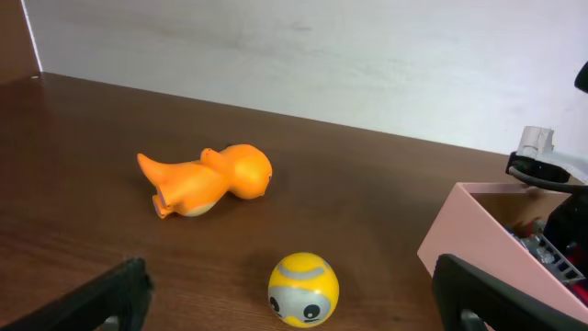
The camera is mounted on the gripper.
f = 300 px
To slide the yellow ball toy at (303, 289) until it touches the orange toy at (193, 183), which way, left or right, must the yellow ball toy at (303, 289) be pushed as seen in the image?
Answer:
Left.
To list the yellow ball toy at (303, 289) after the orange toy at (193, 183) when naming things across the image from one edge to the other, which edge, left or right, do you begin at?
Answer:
Left.
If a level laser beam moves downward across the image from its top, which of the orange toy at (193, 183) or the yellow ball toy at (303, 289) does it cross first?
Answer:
The orange toy.
